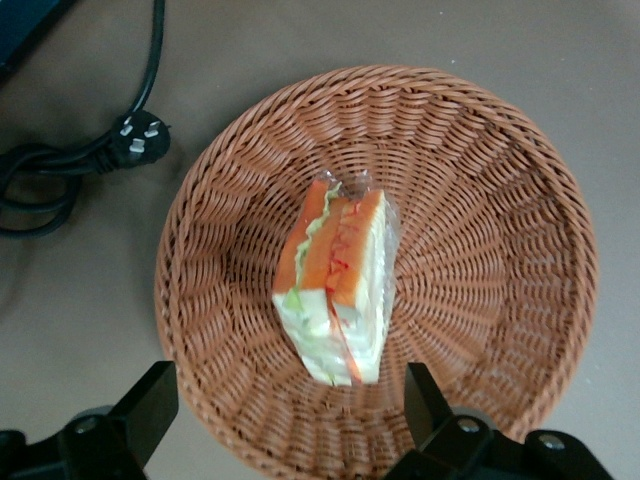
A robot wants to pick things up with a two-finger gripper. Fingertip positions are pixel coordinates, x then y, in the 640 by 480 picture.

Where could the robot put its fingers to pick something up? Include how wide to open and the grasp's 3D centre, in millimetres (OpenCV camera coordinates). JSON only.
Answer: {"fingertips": [[251, 291], [394, 324]], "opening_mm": 78, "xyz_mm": [1, 33, 205]}

